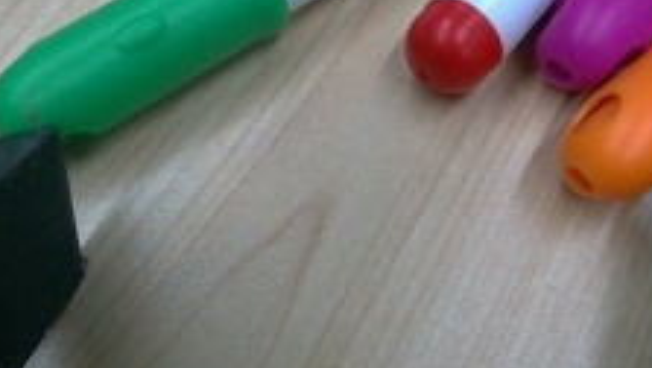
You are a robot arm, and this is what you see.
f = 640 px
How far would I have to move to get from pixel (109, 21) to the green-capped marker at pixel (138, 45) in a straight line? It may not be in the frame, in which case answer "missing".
0.6 centimetres
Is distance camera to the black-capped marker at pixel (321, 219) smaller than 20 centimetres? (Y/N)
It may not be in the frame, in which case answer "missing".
missing
